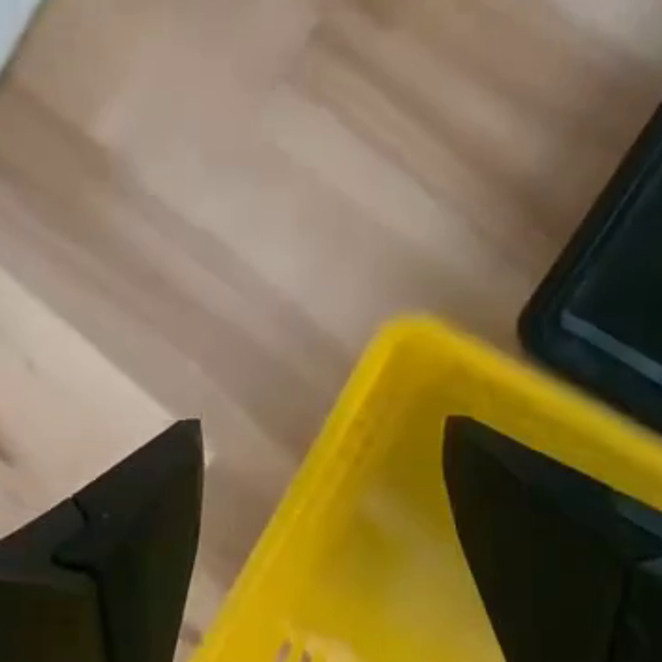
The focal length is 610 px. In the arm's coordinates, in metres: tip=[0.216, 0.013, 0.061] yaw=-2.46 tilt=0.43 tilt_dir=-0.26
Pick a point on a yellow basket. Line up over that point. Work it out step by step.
Yellow basket: at (355, 601)
Spot straight below the gripper: (381, 400)
Error right in the image ≈ -0.007 m
Error up in the image ≈ -0.059 m
Image right, in the arm's axes = (cos(yaw), sin(yaw)) = (cos(-2.46), sin(-2.46)) = (-0.777, -0.630)
Image up, in the arm's axes = (-sin(yaw), cos(yaw)) = (0.630, -0.777)
Move = error right × image right + error up × image up = -0.007 × (-0.777, -0.630) + (-0.059) × (0.630, -0.777) = (-0.032, 0.050) m
Target = tip + move = (0.216, 0.013) + (-0.032, 0.050) = (0.184, 0.063) m
Distance to move = √((-0.032)² + 0.050²) = 0.059 m
Already lined up (within 0.02 m)? 0.059 ≥ 0.02, so no
